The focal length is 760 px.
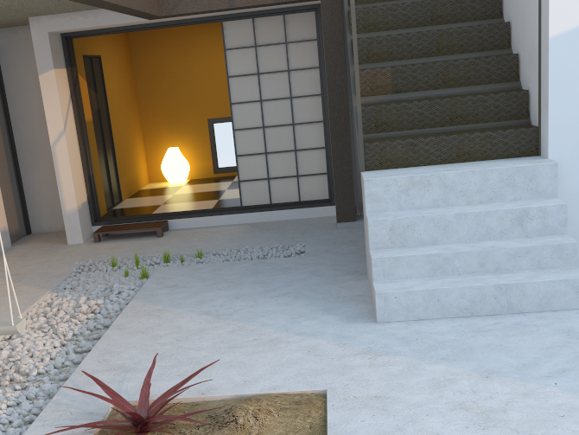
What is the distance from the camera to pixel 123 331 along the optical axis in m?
4.57

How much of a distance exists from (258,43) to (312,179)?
1.43 meters

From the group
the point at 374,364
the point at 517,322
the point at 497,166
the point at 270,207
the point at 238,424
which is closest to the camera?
the point at 238,424

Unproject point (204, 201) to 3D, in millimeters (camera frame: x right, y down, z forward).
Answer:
(-966, -173, 8664)

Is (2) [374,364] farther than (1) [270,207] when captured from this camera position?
No

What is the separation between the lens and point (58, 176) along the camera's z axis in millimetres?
7513

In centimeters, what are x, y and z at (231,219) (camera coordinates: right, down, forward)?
(-60, 2, 789)

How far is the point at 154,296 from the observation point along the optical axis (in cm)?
529

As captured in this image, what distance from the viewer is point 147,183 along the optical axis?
10.6 metres

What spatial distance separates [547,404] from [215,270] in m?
3.18

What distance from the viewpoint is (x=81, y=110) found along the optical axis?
25.8ft

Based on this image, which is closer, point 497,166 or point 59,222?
point 497,166

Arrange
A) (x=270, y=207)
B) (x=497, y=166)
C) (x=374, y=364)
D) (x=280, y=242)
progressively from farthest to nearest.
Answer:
(x=270, y=207) > (x=280, y=242) > (x=497, y=166) > (x=374, y=364)

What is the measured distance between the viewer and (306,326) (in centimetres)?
437

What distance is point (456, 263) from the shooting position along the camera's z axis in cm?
445

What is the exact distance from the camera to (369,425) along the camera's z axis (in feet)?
10.2

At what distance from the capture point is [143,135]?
1059 centimetres

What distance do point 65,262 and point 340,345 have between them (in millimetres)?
3679

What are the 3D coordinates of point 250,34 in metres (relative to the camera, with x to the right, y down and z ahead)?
(-0.39, -1.78, 7.64)

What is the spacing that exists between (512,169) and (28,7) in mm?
4128

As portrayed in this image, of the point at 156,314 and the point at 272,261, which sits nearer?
the point at 156,314

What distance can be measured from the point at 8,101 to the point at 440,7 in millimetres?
4760

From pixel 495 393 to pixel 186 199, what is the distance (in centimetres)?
613
